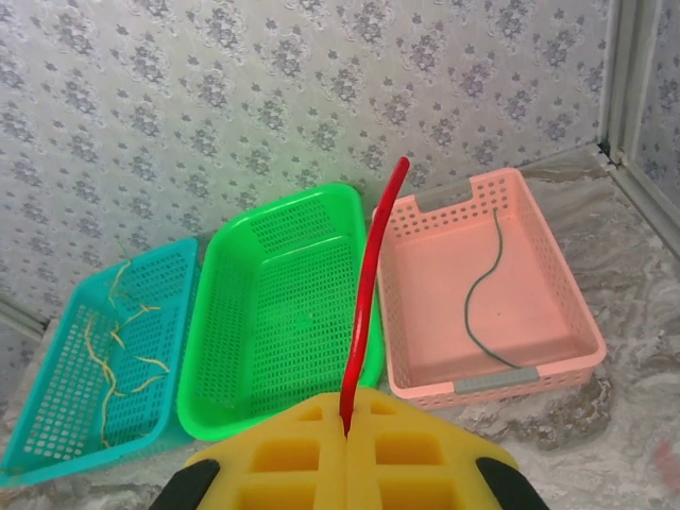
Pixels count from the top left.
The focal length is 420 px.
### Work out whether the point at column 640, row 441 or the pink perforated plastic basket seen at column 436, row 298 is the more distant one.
The pink perforated plastic basket seen at column 436, row 298

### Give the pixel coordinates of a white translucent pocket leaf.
I don't see a white translucent pocket leaf.

